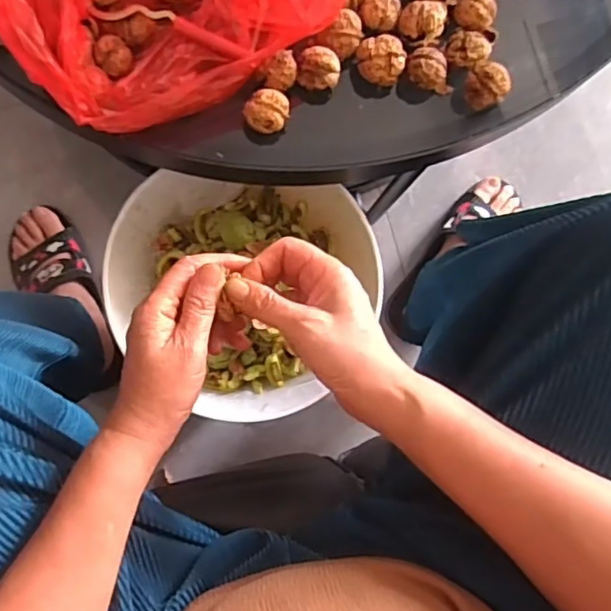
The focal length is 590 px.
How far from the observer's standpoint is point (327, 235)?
2.083 ft

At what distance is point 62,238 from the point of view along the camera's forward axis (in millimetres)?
806

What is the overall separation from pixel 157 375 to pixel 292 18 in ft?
1.012

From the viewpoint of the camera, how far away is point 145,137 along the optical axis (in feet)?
1.714

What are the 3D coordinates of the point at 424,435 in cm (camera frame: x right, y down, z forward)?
(6.9, 7.9, 36.5)

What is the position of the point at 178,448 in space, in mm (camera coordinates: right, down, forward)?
(-185, 204, 824)

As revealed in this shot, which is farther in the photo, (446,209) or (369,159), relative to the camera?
(446,209)

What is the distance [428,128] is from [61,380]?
49.7cm

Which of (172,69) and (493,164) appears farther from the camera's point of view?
(493,164)

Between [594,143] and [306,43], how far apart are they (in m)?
0.596

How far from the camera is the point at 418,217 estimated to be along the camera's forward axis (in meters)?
0.912

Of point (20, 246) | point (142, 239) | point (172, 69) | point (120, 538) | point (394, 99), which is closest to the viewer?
point (120, 538)

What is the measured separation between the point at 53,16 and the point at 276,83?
0.606ft

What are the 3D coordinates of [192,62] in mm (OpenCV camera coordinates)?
(-95, -197, 480)

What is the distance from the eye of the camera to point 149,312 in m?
0.372

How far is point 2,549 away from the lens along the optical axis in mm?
349

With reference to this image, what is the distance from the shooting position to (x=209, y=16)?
0.486 m

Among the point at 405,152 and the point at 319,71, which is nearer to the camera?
the point at 319,71

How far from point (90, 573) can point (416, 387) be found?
22.3 cm

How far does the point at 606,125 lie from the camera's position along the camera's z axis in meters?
0.943

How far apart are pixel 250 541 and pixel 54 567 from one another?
0.162 metres

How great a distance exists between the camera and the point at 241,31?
1.617ft

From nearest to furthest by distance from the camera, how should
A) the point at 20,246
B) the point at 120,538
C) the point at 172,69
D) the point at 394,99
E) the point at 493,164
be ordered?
the point at 120,538
the point at 172,69
the point at 394,99
the point at 20,246
the point at 493,164
